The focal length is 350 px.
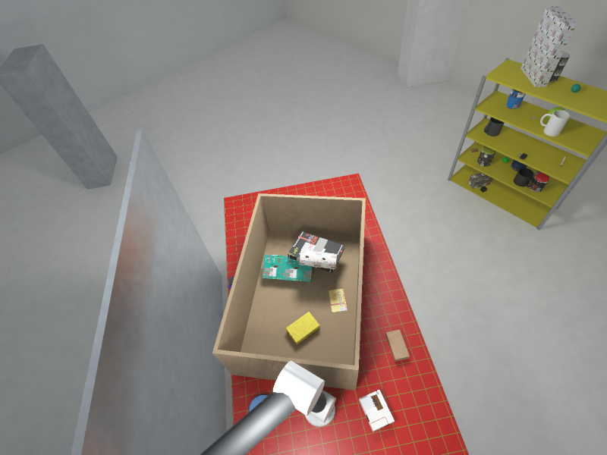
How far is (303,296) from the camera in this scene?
4.216 ft

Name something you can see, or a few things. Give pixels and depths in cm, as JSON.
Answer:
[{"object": "box", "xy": [285, 269], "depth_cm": 130.1}, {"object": "card", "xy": [338, 300], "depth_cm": 126.2}, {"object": "sponge", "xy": [303, 328], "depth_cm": 117.9}]

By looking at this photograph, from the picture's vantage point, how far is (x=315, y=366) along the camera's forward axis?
3.060 feet

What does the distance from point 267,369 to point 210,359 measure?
2.266 feet

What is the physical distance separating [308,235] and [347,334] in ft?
1.280

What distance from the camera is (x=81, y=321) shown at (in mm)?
2055

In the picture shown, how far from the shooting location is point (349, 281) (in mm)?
1305

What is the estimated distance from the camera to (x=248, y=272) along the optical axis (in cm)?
121.6

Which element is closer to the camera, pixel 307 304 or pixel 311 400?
pixel 311 400

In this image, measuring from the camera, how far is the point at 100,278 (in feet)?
7.313

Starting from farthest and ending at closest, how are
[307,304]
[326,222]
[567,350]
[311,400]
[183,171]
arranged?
[183,171], [567,350], [326,222], [307,304], [311,400]

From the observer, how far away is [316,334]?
1193mm

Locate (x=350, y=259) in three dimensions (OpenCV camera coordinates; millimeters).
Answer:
(185, 126, 1363)

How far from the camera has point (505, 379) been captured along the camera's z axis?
1679 millimetres

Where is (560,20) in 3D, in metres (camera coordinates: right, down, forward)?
(1.156, -0.931, 1.571)

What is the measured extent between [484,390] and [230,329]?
131.9 cm

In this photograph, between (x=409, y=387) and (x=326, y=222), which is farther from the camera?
(x=326, y=222)

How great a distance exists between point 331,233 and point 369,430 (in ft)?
2.336
